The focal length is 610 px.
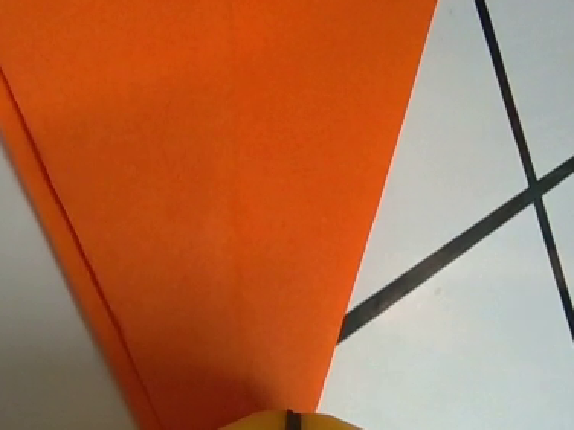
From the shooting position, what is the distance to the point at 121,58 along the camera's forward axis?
8.6 cm

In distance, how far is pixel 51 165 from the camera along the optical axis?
0.260 ft

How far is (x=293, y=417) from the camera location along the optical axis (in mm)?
89

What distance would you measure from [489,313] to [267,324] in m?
0.058

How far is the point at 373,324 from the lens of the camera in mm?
111

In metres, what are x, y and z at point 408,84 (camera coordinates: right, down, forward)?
(0.024, -0.026, 0.120)

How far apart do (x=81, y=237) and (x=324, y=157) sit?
0.045m

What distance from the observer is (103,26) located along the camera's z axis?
85mm

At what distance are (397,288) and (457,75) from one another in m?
0.048

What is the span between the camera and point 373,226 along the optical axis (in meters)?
0.113

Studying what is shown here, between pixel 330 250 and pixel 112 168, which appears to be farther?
pixel 330 250

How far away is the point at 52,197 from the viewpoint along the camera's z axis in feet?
0.261

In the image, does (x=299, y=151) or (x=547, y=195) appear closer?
(x=299, y=151)

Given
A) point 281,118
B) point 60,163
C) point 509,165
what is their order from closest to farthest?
point 60,163
point 281,118
point 509,165

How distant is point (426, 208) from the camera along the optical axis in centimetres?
12.1

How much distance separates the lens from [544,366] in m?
0.142

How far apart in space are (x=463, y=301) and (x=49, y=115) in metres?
0.088

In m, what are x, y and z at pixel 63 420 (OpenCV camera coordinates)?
(-0.029, 0.027, 0.078)

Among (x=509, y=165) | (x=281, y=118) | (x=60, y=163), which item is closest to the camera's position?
(x=60, y=163)

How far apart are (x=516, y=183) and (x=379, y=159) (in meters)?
0.044

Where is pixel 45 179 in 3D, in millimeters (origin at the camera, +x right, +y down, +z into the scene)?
(-32, -5, 79)
